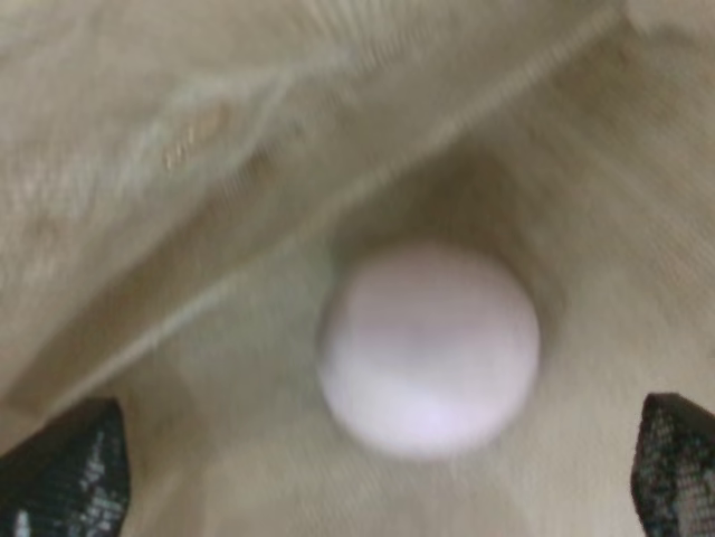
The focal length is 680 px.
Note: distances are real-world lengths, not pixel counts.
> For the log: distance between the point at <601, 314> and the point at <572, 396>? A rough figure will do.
Roughly 3 cm.
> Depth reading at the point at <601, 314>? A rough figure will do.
Roughly 22 cm.
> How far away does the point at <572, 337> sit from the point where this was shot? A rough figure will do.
Roughly 22 cm.
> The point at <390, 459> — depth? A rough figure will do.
Roughly 23 cm.
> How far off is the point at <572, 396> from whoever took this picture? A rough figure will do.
Roughly 22 cm.
